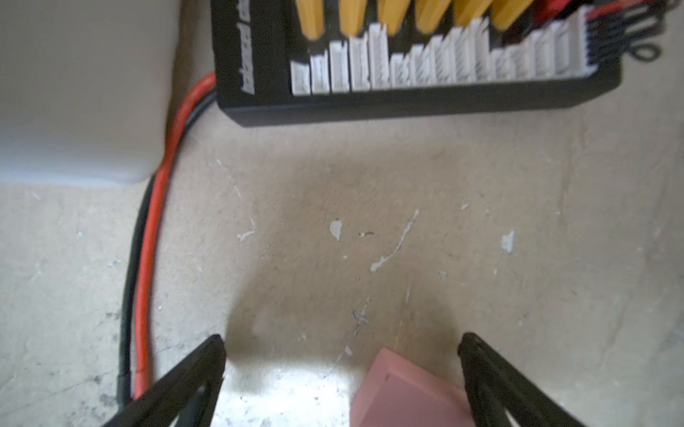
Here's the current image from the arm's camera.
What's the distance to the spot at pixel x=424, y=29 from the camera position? About 8.4 centimetres from the camera.
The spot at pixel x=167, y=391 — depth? The camera is 6.6 centimetres from the spot at pixel x=167, y=391.
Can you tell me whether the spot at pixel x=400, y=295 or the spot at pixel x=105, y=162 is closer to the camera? The spot at pixel x=105, y=162, I think.
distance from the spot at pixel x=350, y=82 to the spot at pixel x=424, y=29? Best guess: 3.1 centimetres.
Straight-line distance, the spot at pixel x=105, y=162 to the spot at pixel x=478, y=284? ~13.5 centimetres
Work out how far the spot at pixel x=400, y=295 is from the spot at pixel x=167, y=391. Around 8.2 centimetres, point to point.
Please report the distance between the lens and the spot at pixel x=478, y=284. Around 10.1 centimetres.
